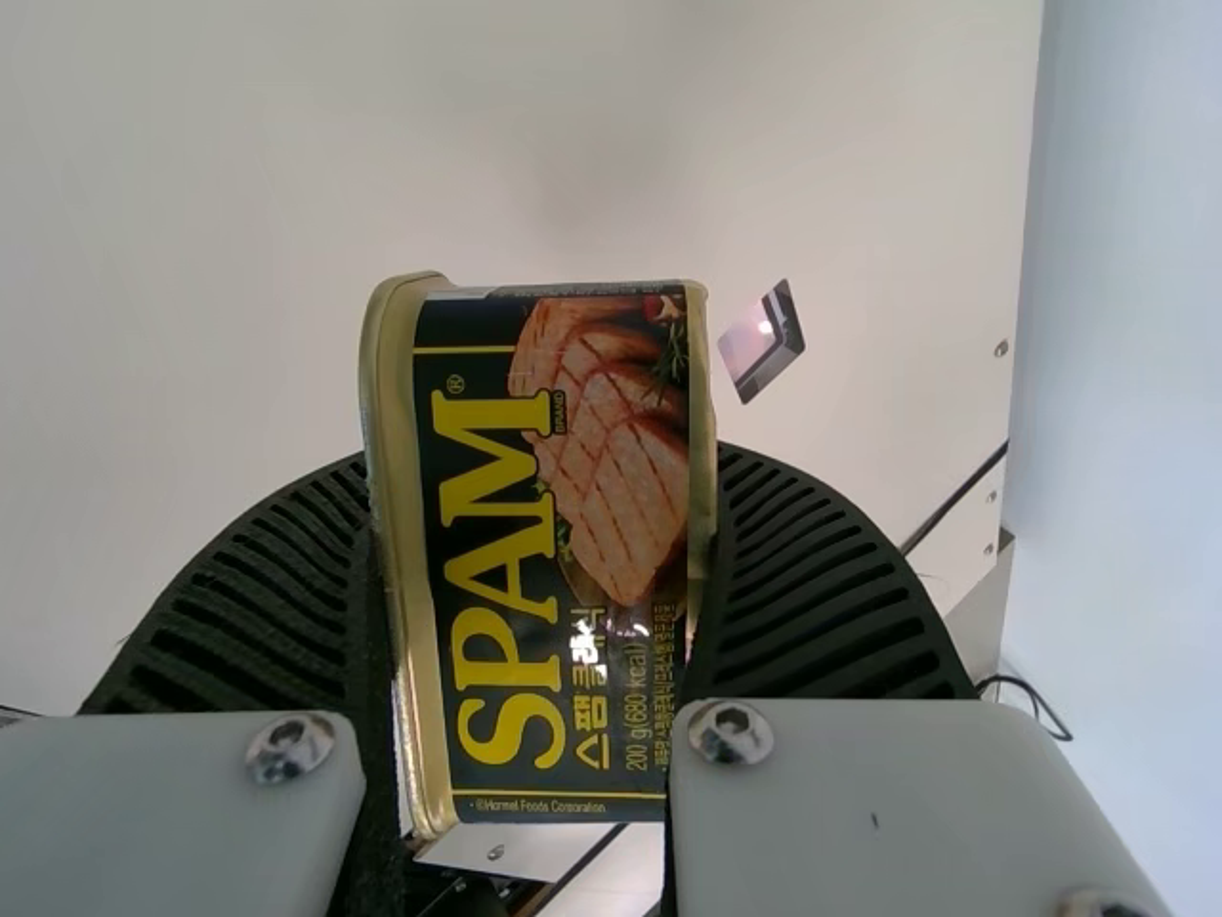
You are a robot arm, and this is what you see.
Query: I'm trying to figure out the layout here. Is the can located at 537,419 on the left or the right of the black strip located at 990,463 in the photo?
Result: Left.
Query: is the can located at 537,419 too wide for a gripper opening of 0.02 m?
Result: Yes.
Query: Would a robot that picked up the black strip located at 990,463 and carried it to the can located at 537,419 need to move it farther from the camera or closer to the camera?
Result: Closer.
